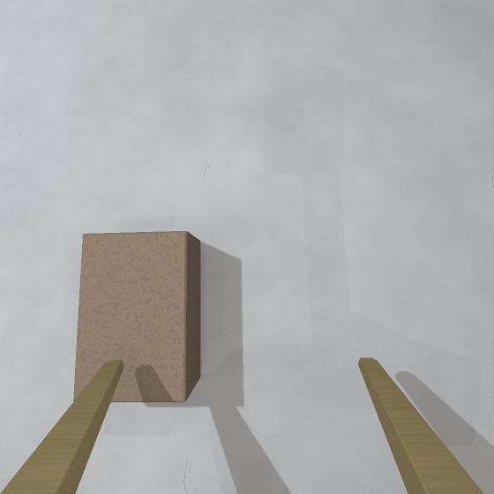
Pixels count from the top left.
Question: I need to point straight at the box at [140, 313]. How much left/right, how much up/down? Tell me briefly.
Answer: 4.6 cm left and 1.0 cm up, then it's aligned.

Question: Along the direction of approach, how far does the box lie ahead of the tips? Tell me briefly.
Answer: About 1.9 cm along the axis.

Question: If the end effector should aim straight at point [29, 441], what in-plane move is needed? Tell me briefly.
Answer: Roughly 11.9 cm left and 7.2 cm down.

